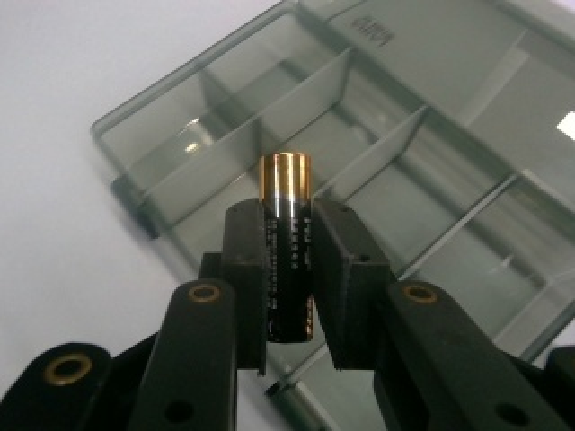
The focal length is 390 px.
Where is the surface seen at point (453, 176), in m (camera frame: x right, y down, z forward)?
(0.087, -0.020, 0.215)

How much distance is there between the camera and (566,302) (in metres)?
0.193

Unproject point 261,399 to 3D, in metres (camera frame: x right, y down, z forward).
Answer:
(-0.012, 0.082, 0.173)

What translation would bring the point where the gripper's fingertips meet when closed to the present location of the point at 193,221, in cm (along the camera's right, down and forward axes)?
(-4.8, -0.5, 9.1)

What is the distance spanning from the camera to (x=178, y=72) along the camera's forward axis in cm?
19.3

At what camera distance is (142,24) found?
0.259 metres

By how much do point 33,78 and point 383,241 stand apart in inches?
9.51

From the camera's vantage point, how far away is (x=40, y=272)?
7.55 inches

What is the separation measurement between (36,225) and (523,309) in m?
0.250

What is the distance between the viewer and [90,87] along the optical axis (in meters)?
0.238

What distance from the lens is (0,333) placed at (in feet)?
0.588

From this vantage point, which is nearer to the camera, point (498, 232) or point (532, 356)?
point (532, 356)

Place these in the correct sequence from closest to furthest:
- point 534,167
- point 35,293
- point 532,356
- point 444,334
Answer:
point 444,334, point 532,356, point 35,293, point 534,167

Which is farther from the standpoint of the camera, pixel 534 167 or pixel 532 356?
pixel 534 167

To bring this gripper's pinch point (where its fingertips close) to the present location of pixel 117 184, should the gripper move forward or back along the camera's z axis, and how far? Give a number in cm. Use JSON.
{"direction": "forward", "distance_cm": 6.2}

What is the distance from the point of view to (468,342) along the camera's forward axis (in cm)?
6.2

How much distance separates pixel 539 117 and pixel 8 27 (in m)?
0.347

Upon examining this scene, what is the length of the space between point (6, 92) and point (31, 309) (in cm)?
14.8

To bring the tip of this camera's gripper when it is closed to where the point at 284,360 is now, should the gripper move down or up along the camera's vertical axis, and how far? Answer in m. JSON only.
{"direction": "down", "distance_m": 0.058}

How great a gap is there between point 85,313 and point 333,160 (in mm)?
152

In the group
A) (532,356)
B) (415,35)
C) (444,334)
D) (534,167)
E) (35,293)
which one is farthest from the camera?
(415,35)

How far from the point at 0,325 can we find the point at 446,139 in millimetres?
238

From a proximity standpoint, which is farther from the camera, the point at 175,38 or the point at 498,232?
the point at 175,38

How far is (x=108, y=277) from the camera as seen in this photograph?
192 mm

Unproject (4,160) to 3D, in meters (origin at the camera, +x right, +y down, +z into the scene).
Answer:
(-0.169, -0.033, 0.216)

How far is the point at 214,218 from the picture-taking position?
8.05 inches

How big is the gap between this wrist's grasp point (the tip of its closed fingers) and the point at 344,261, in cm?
3.6
